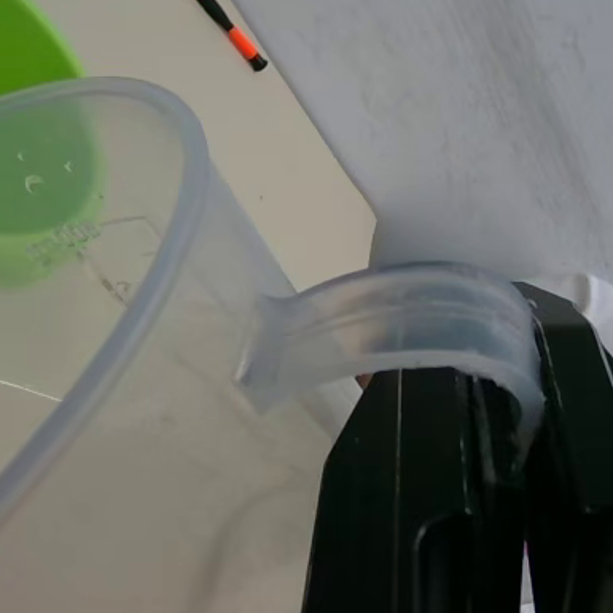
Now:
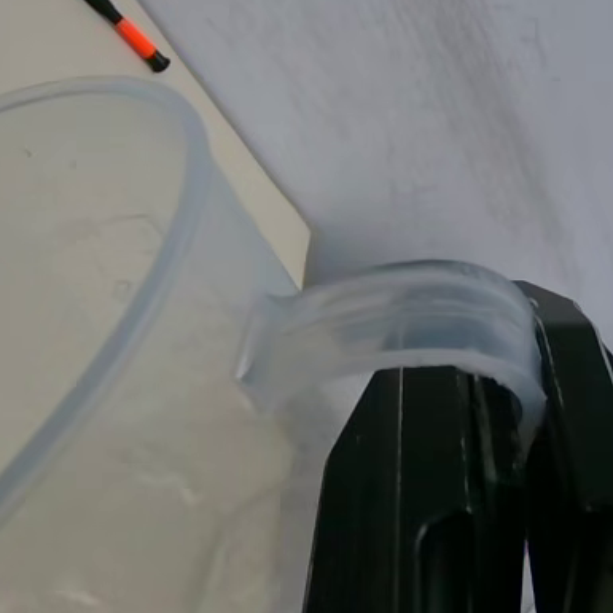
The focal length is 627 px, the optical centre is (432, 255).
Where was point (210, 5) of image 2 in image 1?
[299, 20]
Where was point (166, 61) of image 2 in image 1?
[264, 62]
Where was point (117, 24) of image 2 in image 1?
[229, 31]
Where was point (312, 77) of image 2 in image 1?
[381, 80]
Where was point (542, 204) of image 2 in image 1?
[583, 195]
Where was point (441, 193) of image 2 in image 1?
[492, 185]
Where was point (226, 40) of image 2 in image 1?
[311, 49]
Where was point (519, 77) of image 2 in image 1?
[560, 76]
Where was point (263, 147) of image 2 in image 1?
[338, 143]
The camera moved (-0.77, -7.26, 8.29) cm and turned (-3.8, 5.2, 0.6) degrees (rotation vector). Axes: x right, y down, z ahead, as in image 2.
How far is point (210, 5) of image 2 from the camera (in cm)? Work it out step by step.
In image 1: (299, 20)
Lens distortion: small
Corrected for the turn = (299, 20) rotated by (3.8, -5.2, -0.6) degrees = (231, -33)
Shift in y = -33 − 5 = -38 px
Pixels from centre = -33 − 255 = -288 px
Depth = (focal length × move down − pixels from centre × move ahead) / shift = (627 × (-7.26) − (-288) × 8.29) / (-38) = (-4552.02 − (-2387.52)) / (-38) = -2164.5 / (-38) = 57.0 cm
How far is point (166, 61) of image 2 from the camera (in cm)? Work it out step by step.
In image 1: (264, 62)
Lens distortion: small
Corrected for the turn = (264, 62) rotated by (3.8, -5.2, -0.6) degrees = (194, 11)
Shift in y = 11 − 61 = -50 px
Pixels from centre = 11 − 255 = -244 px
Depth = (focal length × move down − pixels from centre × move ahead) / shift = (627 × (-7.26) − (-244) × 8.29) / (-50) = (-4552.02 − (-2022.76)) / (-50) = -2529.26 / (-50) = 50.6 cm
